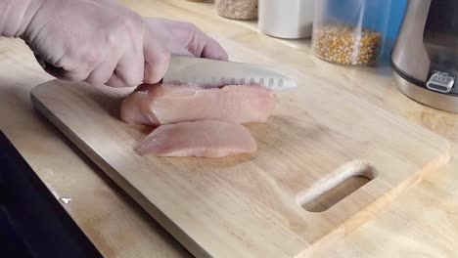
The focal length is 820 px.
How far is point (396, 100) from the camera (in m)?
0.971
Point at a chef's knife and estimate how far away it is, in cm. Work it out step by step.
Position in the image: (215, 72)
Opposite edges: (35, 57), (294, 80)
Size in the image = √((294 − 35)² + (80 − 57)²) = 260 px
True size ≈ 28.8 cm
Distance from the camera = focal length × true size / size in the image = 820 × 28.8 / 260 = 90.8 cm
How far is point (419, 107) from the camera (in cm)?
95.4
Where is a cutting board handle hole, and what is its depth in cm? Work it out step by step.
Position in the image: (336, 186)
Opposite edges: (300, 205), (372, 166)
Size in the image = √((372 − 300)² + (205 − 166)²) = 82 px
True size ≈ 8.2 cm
Distance from the camera = focal length × true size / size in the image = 820 × 8.2 / 82 = 82.0 cm
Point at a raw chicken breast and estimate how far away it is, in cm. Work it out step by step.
Position in the image: (197, 104)
Opposite edges: (122, 106), (273, 102)
Size in the image = √((273 − 122)² + (106 − 102)²) = 151 px
True size ≈ 16.2 cm
Distance from the camera = focal length × true size / size in the image = 820 × 16.2 / 151 = 88.0 cm
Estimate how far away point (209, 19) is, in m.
1.203
